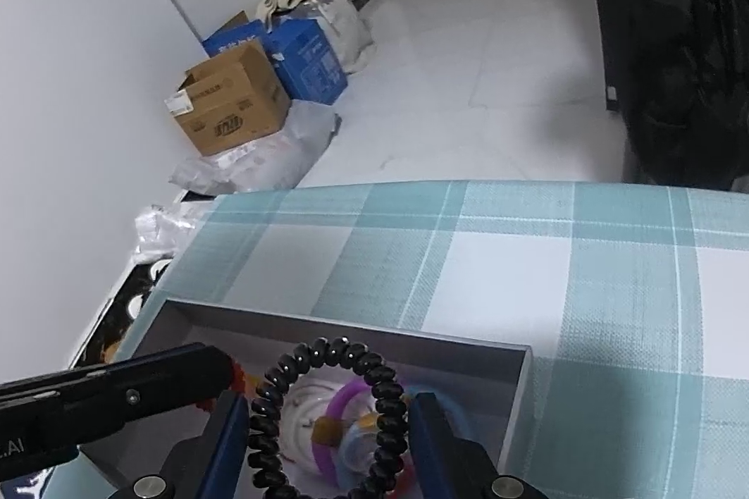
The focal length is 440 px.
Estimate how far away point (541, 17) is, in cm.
119.9
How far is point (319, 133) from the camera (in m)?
1.124
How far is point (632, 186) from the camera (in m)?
0.205
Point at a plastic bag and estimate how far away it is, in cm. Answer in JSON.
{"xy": [276, 161], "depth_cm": 103.7}
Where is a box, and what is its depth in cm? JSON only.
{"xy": [230, 101], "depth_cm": 100.5}
